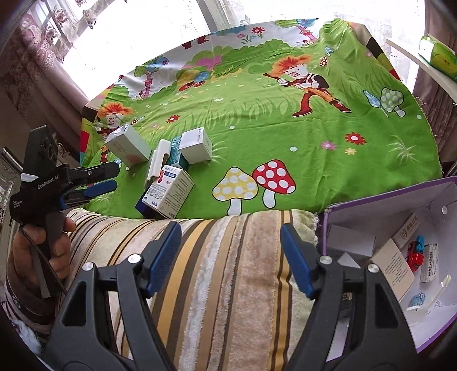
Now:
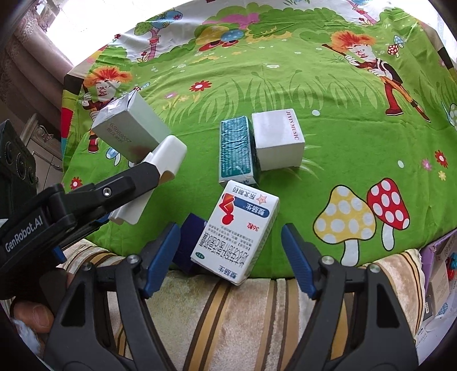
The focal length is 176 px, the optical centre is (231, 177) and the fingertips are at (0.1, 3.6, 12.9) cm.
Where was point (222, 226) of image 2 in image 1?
[157, 184]
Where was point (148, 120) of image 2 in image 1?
[136, 140]
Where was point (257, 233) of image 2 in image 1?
[169, 185]
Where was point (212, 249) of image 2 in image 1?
[151, 194]
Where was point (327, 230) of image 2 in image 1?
[220, 193]
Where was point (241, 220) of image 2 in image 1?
[165, 180]
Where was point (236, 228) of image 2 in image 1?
[162, 184]
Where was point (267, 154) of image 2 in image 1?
[186, 152]
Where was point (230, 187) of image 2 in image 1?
[164, 167]
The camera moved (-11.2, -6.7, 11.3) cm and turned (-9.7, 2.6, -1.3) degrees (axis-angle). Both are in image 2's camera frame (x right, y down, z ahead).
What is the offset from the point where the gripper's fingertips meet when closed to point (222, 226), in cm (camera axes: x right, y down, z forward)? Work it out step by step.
Same point in image 1: (157, 184)
Lens distortion: too large to triangulate
Depth ≈ 12.0 cm
Right of the camera = (x - centre x) * depth / focal length = (222 - 231) * 12.0 / 176 = -0.6 cm
Down from the camera = (y - centre y) * depth / focal length = (226 - 177) * 12.0 / 176 = 3.3 cm
Offset = (right, down, depth) - fingertips = (-0.6, 3.3, 12.0) - (0.1, 3.6, 12.9) = (-0.7, -0.3, -0.9) cm
Is that point where the fingertips would close? yes
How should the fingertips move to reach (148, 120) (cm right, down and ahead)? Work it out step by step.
Same point in image 1: (136, 140)
Lens distortion: too large to triangulate
Depth ≈ 17.0 cm
Right of the camera ≈ -9.0 cm
Down from the camera ≈ -6.2 cm
Offset = (right, down, depth) - fingertips = (-9.0, -6.2, 17.0) - (0.1, 3.6, 12.9) = (-9.1, -9.8, 4.1) cm
Is that point where the fingertips would close? no
